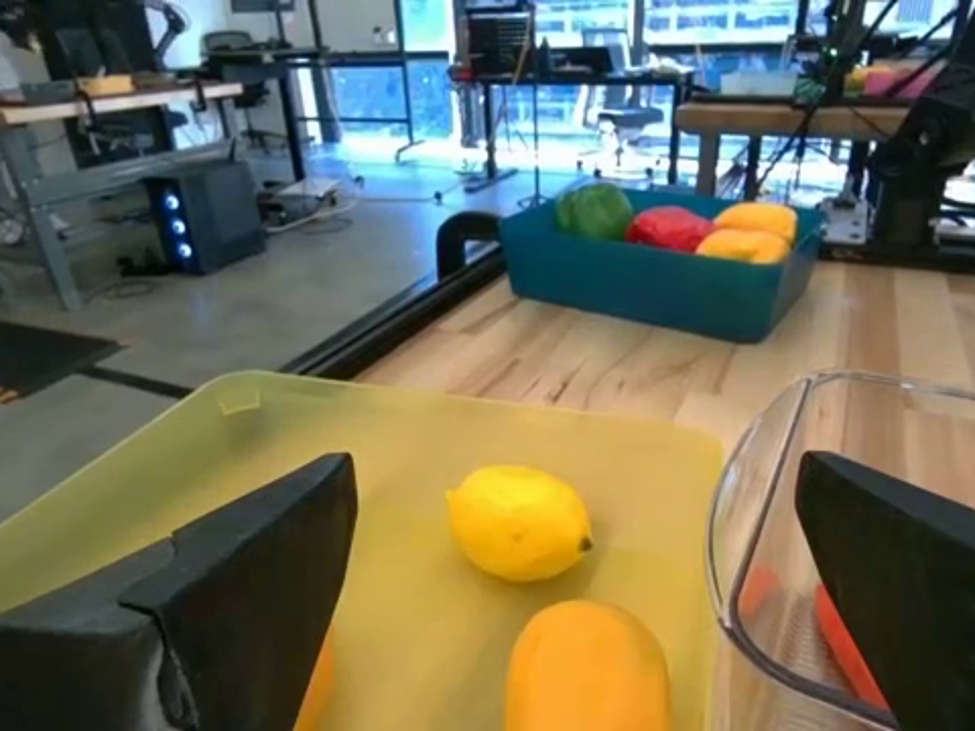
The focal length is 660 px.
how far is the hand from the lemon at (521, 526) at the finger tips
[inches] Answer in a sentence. The distance separating the lemon at (521, 526) from the fingertips is 6.7 in.
